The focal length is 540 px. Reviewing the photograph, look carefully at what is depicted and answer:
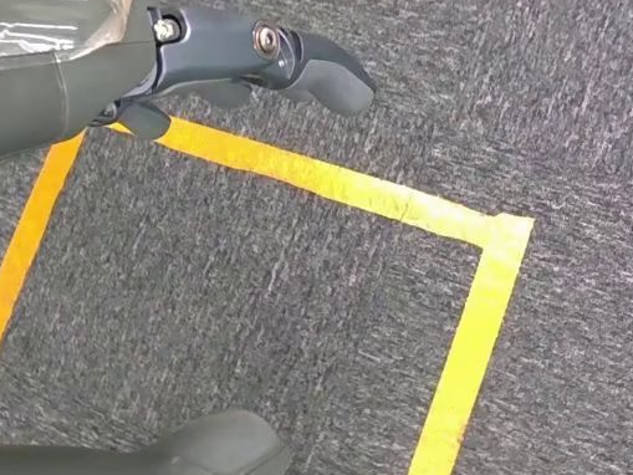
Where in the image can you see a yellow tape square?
(471, 327)

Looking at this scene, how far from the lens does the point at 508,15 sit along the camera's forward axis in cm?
37.7

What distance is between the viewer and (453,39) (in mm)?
381

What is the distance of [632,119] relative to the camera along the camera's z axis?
0.370m

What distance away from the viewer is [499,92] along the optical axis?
378 mm
